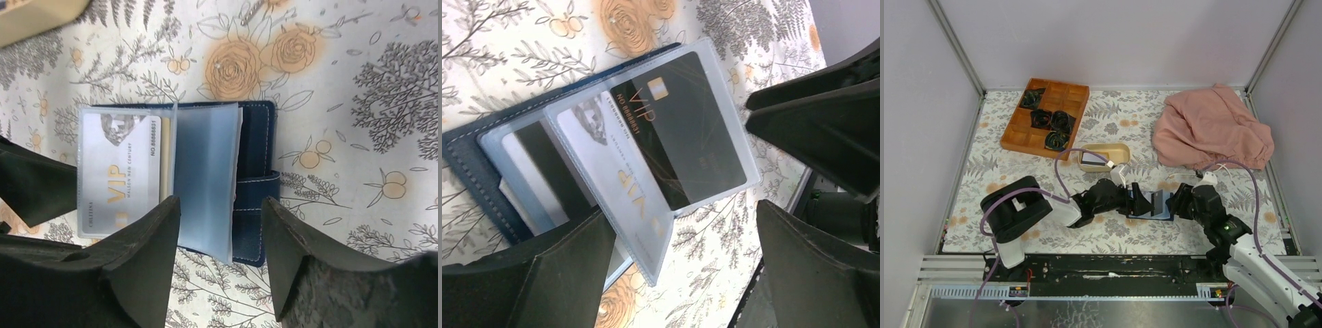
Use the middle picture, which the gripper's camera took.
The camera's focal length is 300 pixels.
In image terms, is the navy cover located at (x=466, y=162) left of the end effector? Yes.
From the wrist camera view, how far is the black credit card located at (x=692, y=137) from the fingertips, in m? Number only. 0.040
